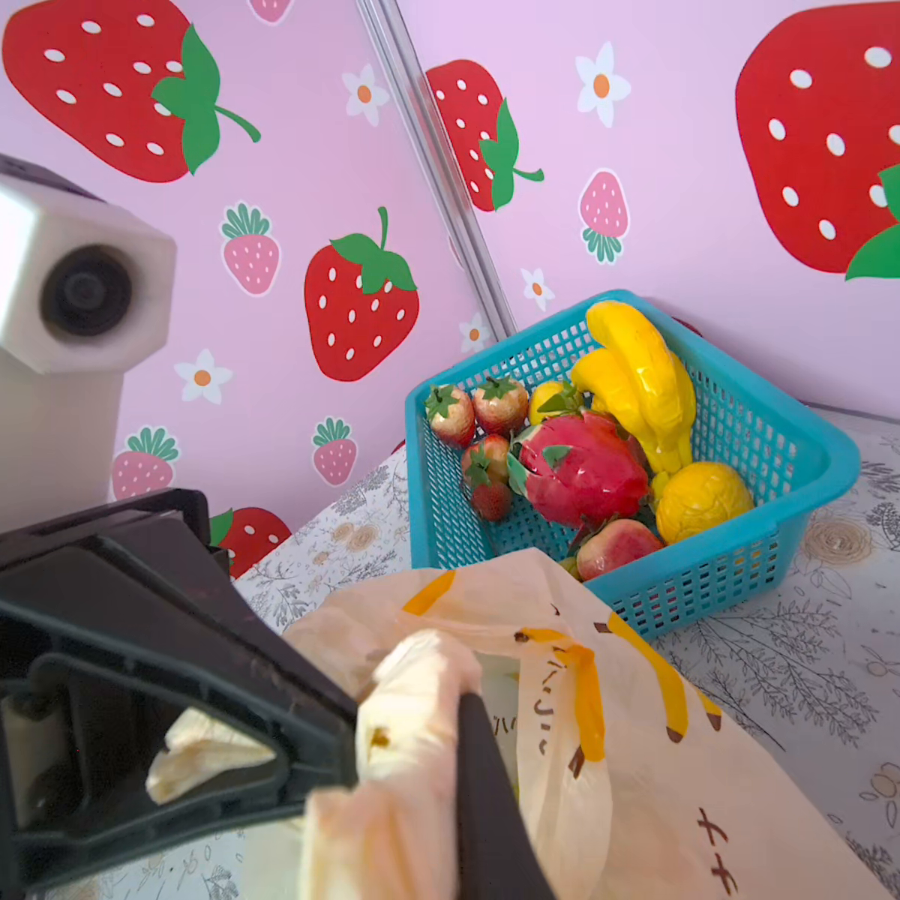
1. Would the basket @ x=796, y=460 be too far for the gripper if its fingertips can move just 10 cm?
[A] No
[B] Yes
B
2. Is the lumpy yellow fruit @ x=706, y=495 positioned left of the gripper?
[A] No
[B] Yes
A
